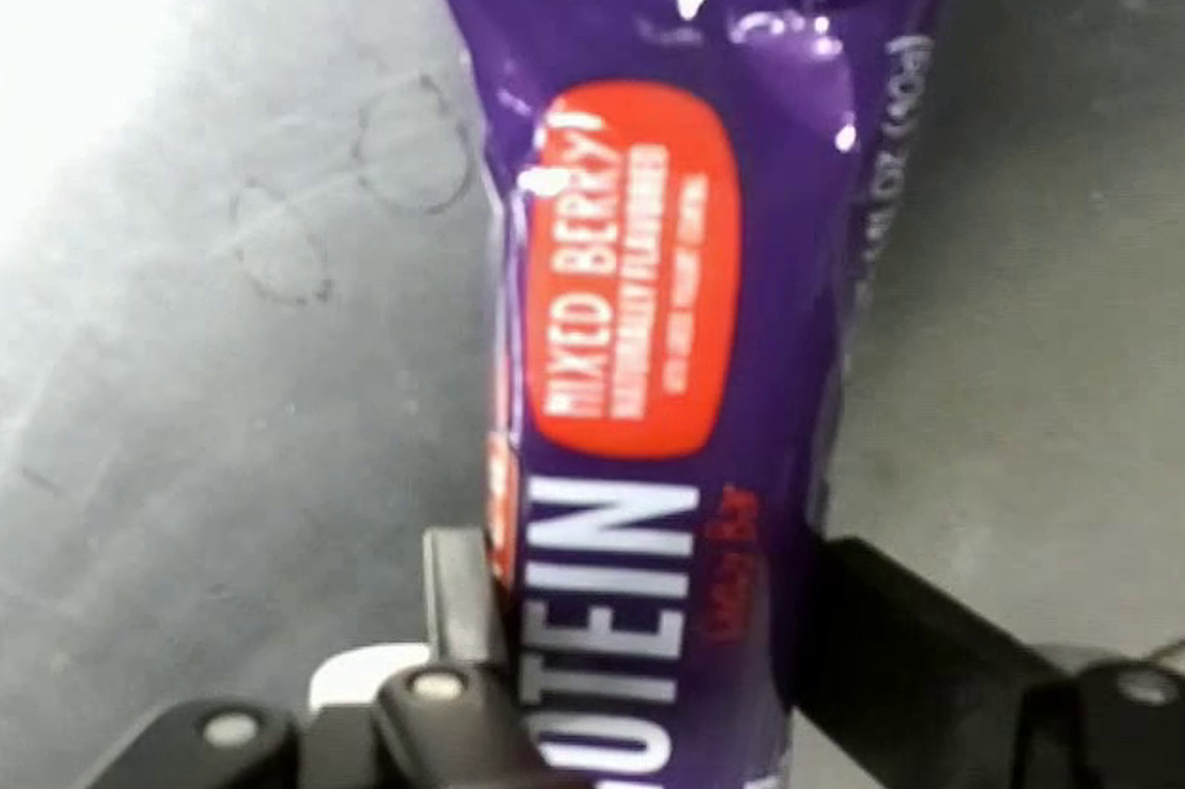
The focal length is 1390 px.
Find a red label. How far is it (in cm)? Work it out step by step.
Position in the image: (638, 194)
Edge pixels: (630, 82), (630, 457)
Apparent size = 457 − 82 = 375 px
True size ≈ 3.6 cm
Distance from the camera = focal length × true size ÷ apparent size = 1390 × 3.6 ÷ 375 = 13.3 cm
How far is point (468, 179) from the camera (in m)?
0.180
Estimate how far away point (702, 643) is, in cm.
14.4
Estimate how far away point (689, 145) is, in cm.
12.3
